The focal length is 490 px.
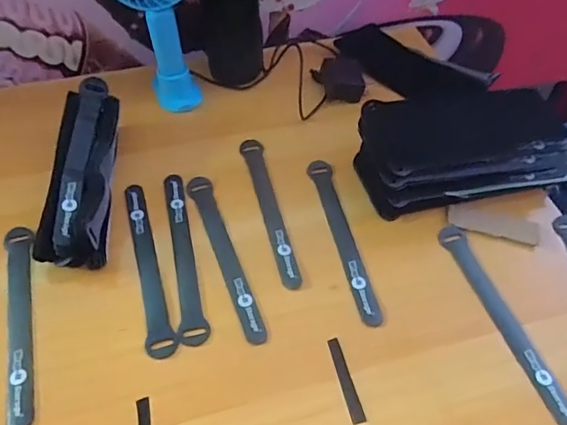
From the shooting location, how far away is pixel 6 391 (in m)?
0.397

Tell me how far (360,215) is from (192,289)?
0.192 m

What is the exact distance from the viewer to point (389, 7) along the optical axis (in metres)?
0.806

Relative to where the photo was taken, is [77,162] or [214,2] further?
[214,2]

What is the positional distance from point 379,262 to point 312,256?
6.6 centimetres

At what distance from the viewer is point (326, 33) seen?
32.22 inches

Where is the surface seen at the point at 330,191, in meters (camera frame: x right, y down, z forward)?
(0.052, -0.023, 0.542)

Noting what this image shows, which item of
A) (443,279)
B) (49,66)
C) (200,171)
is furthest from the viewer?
(49,66)

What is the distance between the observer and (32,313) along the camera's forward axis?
17.47 inches

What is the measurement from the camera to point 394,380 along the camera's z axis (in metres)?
0.414

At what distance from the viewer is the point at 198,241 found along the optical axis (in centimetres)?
49.6

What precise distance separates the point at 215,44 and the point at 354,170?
276 mm

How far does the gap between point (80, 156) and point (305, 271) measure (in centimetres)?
26.3

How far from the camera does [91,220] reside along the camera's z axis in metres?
0.467

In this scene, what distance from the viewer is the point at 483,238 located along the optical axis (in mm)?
505

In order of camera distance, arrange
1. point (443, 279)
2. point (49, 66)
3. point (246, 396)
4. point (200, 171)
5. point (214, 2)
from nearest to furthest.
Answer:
1. point (246, 396)
2. point (443, 279)
3. point (200, 171)
4. point (214, 2)
5. point (49, 66)

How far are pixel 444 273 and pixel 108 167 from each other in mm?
363

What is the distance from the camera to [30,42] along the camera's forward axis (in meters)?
0.707

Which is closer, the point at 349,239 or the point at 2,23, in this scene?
the point at 349,239

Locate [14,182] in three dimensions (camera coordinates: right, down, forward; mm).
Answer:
(-307, -34, 560)

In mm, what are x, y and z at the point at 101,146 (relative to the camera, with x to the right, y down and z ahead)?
(-197, -72, 533)

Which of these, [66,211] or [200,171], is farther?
[200,171]

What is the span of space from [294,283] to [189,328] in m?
0.105
